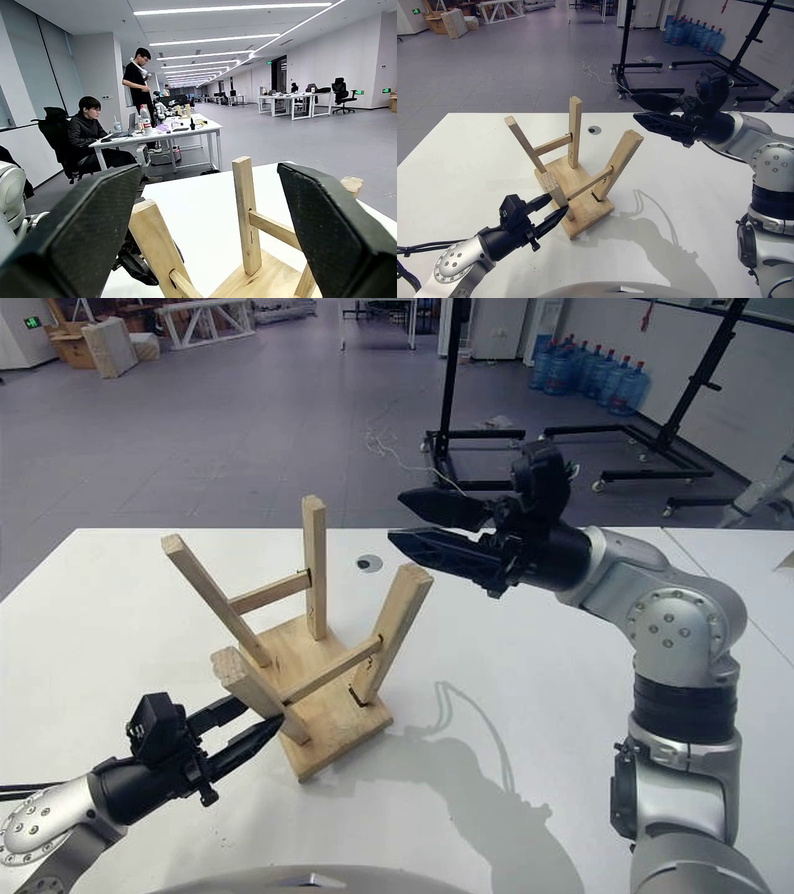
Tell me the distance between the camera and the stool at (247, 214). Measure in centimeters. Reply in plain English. Maybe 28.7cm.
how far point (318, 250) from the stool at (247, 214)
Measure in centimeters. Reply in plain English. That's roughly 22.7cm.
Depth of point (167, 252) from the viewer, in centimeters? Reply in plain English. 22.9cm.
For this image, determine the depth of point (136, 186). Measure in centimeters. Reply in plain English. Looks like 9.4cm.
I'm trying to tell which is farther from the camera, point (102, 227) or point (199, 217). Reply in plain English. Point (199, 217) sits farther back.
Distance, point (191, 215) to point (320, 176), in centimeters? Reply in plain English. They're about 55.8cm apart.
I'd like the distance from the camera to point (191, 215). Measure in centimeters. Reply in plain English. Looks like 59.4cm.
